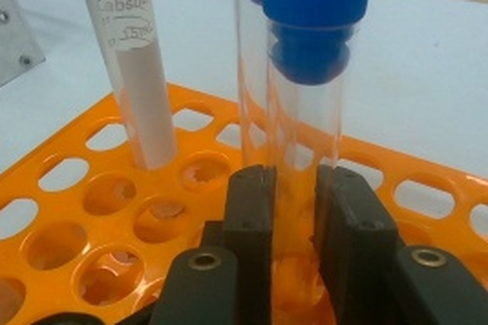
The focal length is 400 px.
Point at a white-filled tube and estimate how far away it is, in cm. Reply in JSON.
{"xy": [116, 30], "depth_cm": 10.2}
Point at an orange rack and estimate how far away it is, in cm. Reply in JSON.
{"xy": [110, 218], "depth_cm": 12.2}
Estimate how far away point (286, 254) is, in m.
0.09
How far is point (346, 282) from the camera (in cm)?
7.7
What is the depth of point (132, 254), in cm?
11.4
